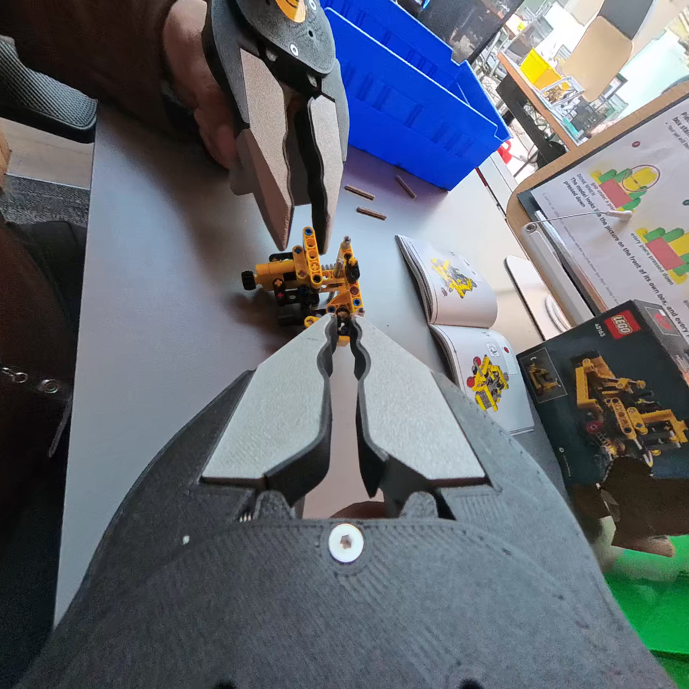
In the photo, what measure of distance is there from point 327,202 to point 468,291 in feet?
0.654

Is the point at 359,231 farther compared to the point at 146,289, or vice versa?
the point at 359,231

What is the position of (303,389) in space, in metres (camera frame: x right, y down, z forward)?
(-0.012, 0.014, 0.088)

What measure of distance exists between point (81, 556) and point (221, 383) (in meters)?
0.093

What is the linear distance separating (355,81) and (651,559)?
0.542 m

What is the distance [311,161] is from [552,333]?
15.78 inches

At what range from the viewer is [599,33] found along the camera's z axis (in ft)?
4.804

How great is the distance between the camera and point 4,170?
857mm

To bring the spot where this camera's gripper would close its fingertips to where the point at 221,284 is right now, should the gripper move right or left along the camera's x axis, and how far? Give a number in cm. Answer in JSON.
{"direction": "left", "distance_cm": 8.8}

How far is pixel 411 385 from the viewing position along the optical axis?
9.0 centimetres

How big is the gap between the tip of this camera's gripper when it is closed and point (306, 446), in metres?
0.091

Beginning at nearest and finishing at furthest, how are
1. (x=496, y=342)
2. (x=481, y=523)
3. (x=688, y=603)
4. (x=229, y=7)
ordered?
(x=481, y=523) → (x=229, y=7) → (x=688, y=603) → (x=496, y=342)

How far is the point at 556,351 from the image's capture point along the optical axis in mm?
301

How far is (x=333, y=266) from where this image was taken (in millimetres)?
204

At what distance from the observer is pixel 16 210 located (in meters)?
0.838

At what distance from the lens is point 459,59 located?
1.217m

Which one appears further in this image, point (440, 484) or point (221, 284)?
point (221, 284)

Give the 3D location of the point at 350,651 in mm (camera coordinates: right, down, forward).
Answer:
(1, 41, 39)

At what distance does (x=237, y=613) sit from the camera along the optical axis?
0.138 ft

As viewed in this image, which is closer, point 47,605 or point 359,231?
point 47,605

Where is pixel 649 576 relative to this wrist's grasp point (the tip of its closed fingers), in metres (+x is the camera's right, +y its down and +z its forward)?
(0.242, 0.198, 0.076)

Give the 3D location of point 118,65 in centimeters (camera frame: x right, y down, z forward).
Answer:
(-16.5, -20.3, 21.0)

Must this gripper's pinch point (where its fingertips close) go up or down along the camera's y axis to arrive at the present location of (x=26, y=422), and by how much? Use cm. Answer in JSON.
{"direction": "down", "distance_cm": 6.4}

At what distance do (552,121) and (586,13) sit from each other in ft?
14.661

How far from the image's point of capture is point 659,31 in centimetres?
370.3

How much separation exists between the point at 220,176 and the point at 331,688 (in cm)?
30.8

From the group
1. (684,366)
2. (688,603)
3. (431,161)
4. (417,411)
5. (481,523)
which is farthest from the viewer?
(431,161)
